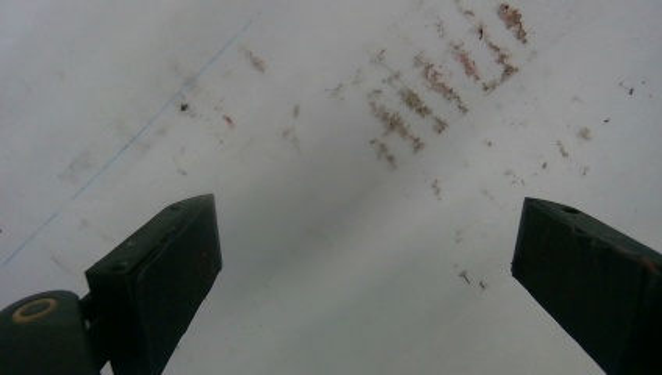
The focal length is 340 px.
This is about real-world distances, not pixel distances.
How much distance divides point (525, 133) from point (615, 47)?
0.045m

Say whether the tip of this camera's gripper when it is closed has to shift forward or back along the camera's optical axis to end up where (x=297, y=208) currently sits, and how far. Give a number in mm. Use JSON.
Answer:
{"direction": "forward", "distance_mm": 29}

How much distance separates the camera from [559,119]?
0.137m

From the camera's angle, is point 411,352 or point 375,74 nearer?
point 375,74

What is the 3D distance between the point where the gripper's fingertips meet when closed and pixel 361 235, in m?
0.037

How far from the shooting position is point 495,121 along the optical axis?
137mm

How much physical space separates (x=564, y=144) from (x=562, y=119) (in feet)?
0.035

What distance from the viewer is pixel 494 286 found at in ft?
0.517

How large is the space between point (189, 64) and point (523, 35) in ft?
0.415

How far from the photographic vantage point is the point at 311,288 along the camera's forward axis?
15.3cm

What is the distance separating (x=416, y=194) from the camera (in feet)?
0.472

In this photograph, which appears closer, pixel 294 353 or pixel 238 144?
pixel 238 144

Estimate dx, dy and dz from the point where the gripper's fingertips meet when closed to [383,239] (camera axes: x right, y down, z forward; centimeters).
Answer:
(1.3, 1.5, 3.5)

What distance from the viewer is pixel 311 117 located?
133 millimetres

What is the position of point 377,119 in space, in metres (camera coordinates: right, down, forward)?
(0.018, -0.027, 0.134)

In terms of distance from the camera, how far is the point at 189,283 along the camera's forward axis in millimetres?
80

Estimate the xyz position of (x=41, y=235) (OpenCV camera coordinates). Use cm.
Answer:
(-12.2, 2.0, 14.1)

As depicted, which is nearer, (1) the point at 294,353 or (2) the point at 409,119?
(2) the point at 409,119

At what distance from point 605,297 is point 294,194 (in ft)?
0.342

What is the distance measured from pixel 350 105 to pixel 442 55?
0.130ft

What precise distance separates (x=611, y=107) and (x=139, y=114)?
18.8 cm

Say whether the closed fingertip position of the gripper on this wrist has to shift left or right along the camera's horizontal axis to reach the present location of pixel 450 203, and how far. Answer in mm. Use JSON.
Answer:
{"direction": "right", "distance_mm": 42}

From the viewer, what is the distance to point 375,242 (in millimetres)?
149

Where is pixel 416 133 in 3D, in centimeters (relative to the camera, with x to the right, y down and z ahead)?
(3.4, -2.2, 13.7)

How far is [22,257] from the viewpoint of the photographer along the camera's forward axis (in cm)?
14.3
